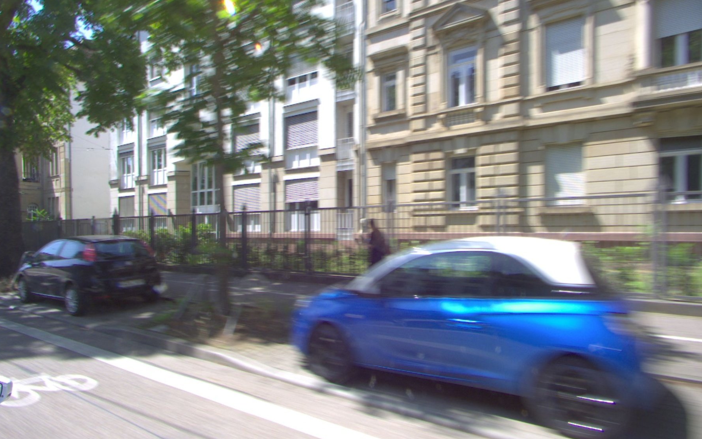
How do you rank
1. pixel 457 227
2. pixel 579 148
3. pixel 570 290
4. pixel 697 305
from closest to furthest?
pixel 570 290
pixel 697 305
pixel 579 148
pixel 457 227

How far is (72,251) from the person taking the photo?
781cm

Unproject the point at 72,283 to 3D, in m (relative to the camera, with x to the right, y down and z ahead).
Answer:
(-5.40, 1.19, 7.52)

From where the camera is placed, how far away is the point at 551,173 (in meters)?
12.8

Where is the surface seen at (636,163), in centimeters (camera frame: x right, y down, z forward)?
(841, -157, 1136)

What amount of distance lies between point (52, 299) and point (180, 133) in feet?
19.7

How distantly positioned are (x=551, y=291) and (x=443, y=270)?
3.02 feet

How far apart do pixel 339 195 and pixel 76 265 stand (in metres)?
11.2

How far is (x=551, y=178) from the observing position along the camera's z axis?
504 inches

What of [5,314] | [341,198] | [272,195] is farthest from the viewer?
[272,195]

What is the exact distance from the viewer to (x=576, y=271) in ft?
10.3

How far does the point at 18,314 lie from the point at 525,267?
9158mm

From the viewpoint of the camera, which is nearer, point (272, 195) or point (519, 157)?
point (519, 157)

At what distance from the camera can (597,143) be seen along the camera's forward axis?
469 inches

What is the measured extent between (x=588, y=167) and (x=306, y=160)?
11588 millimetres

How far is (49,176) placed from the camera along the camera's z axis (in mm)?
34422

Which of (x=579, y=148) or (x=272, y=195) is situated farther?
(x=272, y=195)

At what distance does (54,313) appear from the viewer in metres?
7.59

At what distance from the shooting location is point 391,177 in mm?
16042

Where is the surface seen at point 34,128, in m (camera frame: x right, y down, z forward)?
(-10.43, -2.86, 12.89)

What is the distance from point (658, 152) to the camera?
11194 millimetres

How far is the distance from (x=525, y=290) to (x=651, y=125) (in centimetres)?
1114

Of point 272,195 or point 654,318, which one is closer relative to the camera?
point 654,318
